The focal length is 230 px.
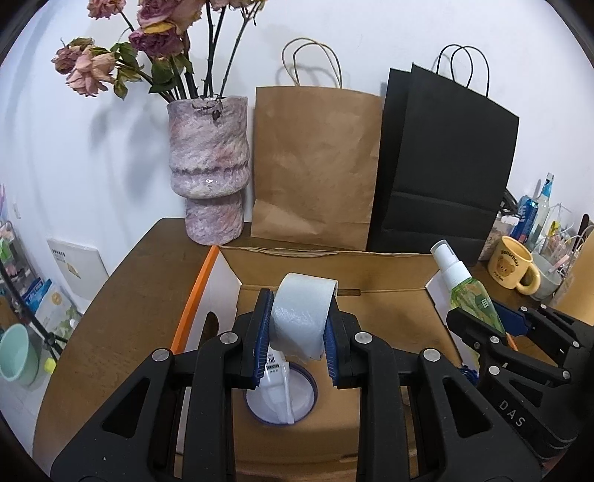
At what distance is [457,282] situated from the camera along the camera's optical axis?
13.8 centimetres

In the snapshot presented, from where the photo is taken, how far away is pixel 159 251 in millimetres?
342

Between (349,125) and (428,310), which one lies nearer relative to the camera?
(428,310)

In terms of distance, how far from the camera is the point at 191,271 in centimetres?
31.3

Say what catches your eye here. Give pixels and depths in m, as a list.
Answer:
- bottle [472, 292]: 0.125 m
- round blue-rimmed lid [297, 400]: 0.164 m
- open cardboard box [390, 270]: 0.285 m
- brown paper bag [316, 167]: 0.340 m
- white jar [302, 315]: 0.092 m
- black paper bag [445, 174]: 0.290 m

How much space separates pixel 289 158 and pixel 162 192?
0.969 feet

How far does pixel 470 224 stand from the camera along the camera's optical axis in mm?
327

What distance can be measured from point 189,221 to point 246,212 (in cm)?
11.1

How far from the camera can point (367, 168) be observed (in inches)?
13.25

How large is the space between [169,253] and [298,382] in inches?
11.38

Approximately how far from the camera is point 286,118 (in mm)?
318

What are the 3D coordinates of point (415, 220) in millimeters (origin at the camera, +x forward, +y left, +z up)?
(329, -191, 24)

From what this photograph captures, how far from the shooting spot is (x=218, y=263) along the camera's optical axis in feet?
0.806

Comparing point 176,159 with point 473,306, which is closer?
point 473,306

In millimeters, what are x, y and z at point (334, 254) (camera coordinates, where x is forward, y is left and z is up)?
(268, -46, -23)

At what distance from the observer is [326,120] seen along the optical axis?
309mm

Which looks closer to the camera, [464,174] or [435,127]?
[435,127]

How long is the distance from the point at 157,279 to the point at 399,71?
0.485 metres
